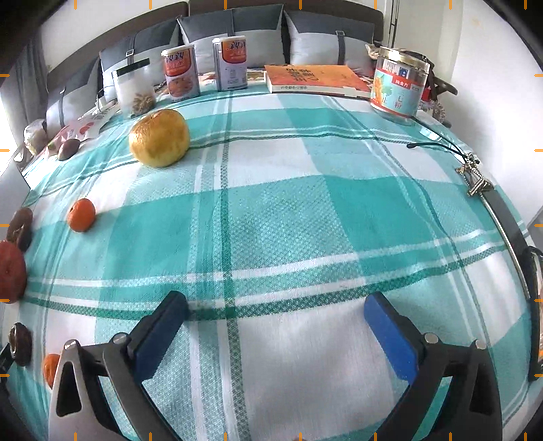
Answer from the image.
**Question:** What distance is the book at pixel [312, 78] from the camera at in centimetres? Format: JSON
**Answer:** {"result_cm": 31.9}

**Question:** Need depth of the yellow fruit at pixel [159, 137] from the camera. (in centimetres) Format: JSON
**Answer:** {"result_cm": 15.3}

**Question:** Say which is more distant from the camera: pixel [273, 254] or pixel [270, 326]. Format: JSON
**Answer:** {"result": "pixel [273, 254]"}

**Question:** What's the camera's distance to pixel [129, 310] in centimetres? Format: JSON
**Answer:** {"result_cm": 10.1}

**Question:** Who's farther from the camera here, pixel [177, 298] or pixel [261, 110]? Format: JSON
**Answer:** {"result": "pixel [261, 110]"}

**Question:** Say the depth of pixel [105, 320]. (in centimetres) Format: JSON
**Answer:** {"result_cm": 9.4}

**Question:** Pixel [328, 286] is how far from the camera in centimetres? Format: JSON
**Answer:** {"result_cm": 11.3}

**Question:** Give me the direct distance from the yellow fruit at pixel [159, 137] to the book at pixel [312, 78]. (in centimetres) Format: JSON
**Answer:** {"result_cm": 32.3}

